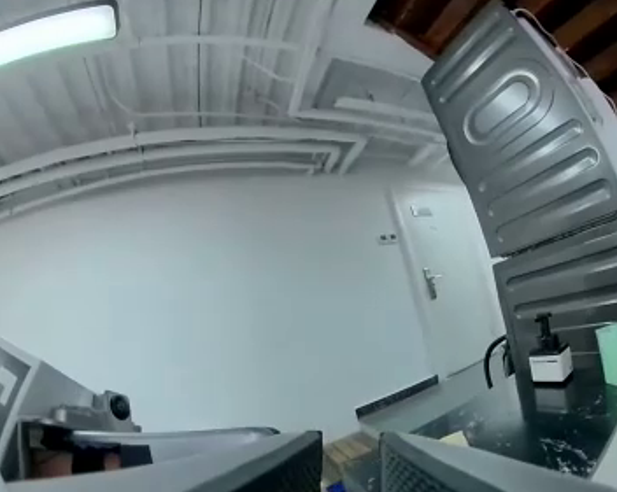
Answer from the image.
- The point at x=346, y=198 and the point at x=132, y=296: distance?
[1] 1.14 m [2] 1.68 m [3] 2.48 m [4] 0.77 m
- [2]
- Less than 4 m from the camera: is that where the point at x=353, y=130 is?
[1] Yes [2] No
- [1]
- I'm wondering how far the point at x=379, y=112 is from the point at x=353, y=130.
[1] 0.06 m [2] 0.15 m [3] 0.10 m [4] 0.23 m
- [4]
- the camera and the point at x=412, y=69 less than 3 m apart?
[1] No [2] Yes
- [2]
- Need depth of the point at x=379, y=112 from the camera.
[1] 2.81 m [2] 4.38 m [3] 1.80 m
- [3]
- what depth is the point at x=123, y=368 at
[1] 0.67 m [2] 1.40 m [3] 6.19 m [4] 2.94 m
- [2]
